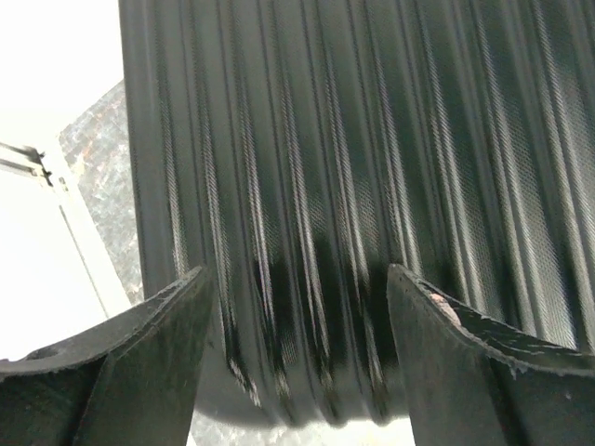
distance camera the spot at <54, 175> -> It's about 50.6 centimeters away.
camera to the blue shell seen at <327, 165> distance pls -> This photo doesn't show any blue shell.
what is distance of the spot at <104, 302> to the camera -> About 45.7 centimeters.
